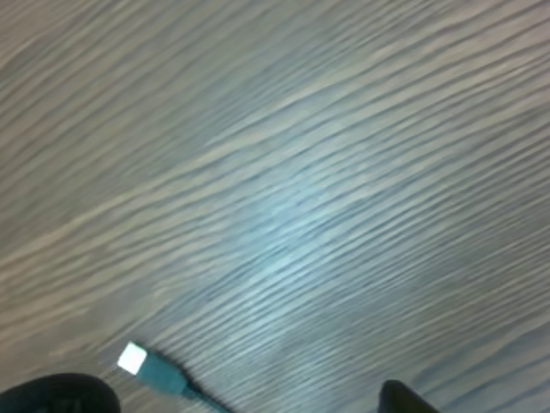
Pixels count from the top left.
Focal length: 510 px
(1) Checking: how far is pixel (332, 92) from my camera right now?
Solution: ~293 mm
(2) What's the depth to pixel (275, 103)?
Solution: ~297 mm
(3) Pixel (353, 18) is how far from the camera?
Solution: ~295 mm
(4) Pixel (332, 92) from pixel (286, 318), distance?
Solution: ~129 mm
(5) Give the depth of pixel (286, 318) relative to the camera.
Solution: ~284 mm
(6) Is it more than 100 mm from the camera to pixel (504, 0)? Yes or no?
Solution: Yes
